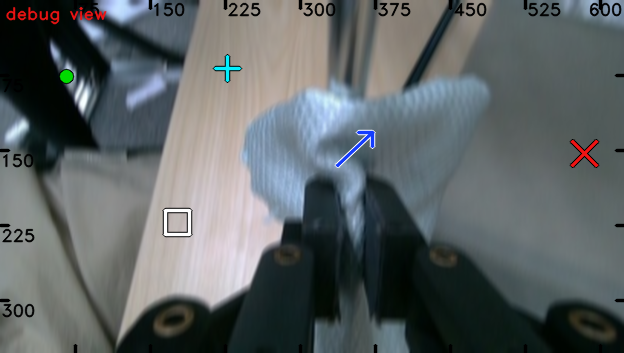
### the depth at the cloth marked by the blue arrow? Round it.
9 centimeters

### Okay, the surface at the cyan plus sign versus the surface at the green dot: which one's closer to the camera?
the surface at the cyan plus sign

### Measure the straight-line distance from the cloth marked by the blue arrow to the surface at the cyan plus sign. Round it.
19 centimeters

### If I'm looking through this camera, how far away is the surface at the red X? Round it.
19 centimeters

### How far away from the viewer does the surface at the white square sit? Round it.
19 centimeters

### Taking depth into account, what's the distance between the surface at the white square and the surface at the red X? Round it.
24 centimeters

